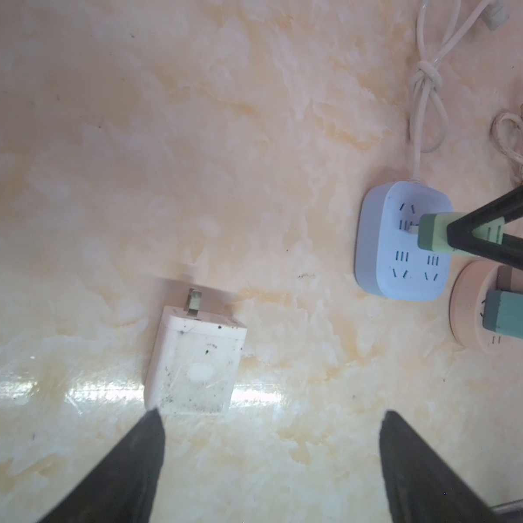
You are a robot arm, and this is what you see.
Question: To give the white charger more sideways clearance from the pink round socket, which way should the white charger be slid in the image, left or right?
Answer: left

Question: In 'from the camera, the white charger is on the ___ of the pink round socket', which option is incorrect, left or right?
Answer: right

